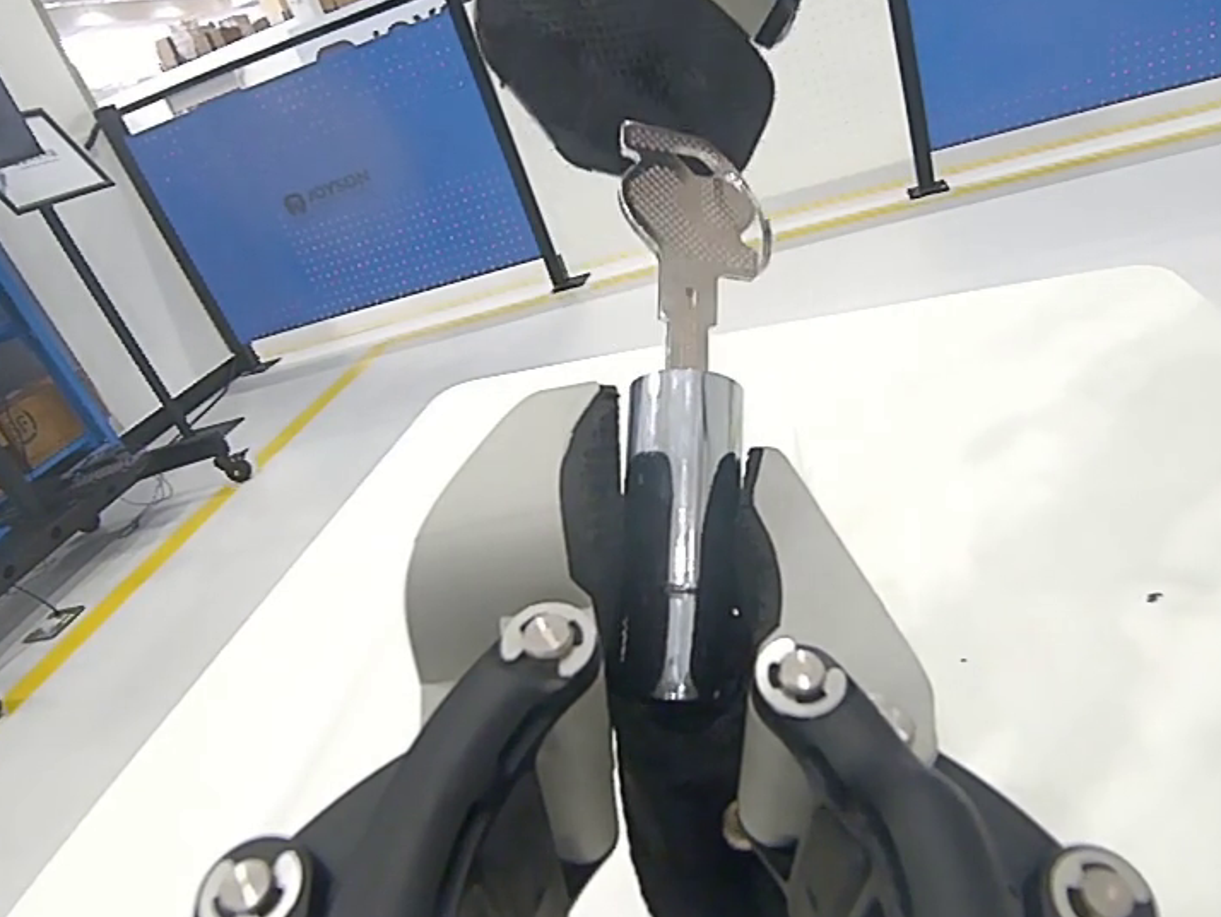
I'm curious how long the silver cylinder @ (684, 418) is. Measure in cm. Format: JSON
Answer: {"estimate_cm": 5.0}
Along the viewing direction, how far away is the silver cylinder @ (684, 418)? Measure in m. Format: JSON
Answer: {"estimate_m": 0.125}
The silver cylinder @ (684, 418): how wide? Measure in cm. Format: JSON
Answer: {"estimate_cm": 1.5}
